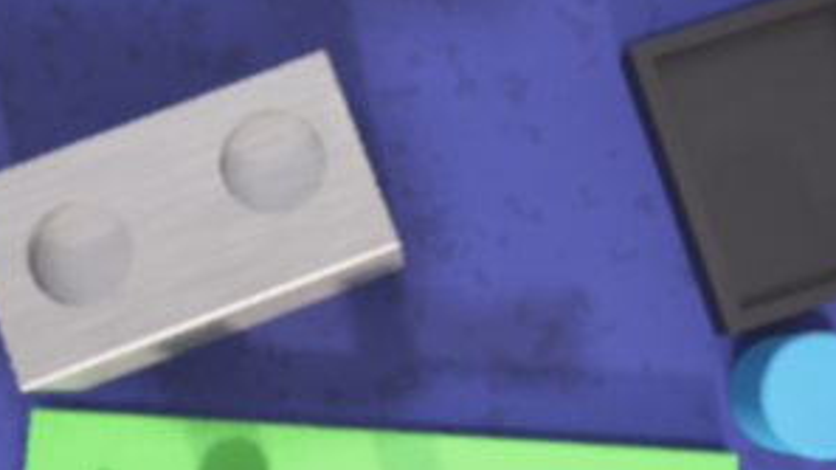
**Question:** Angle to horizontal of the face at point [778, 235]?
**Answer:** 0 deg.

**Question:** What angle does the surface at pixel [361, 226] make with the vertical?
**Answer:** 90 deg.

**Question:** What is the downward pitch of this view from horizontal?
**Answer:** 82 deg.

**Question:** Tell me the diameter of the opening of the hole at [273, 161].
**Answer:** 0.024 m.

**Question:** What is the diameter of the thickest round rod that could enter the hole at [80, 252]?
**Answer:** 0.024 m.

